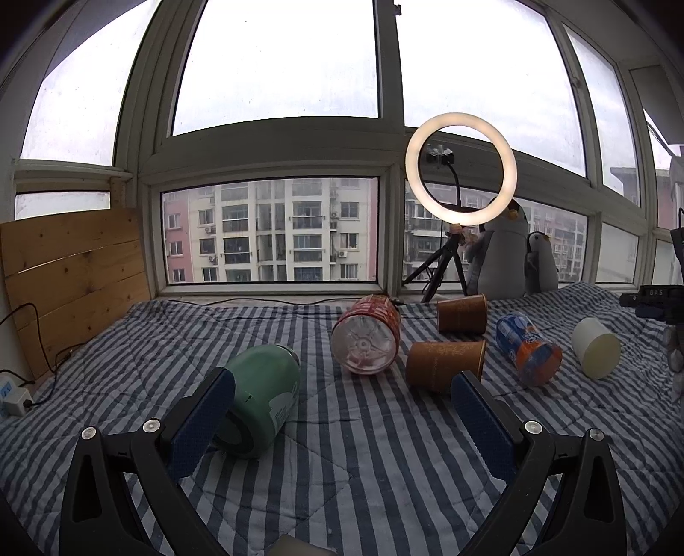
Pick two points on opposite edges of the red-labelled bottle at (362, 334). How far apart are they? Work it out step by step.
Physical span: about 8.1 cm
Edge pixels: (331, 334), (399, 334)
Apparent span = 399 - 331 = 68 px
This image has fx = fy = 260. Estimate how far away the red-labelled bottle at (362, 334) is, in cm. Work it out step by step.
Depth = focal length * physical span / apparent span = 260 * 8.1 / 68 = 31.0 cm
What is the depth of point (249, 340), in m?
0.397
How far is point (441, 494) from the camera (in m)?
0.145
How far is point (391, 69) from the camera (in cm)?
49.9
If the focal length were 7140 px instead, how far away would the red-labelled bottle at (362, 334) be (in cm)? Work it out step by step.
Depth = focal length * physical span / apparent span = 7140 * 8.1 / 68 = 850.5 cm
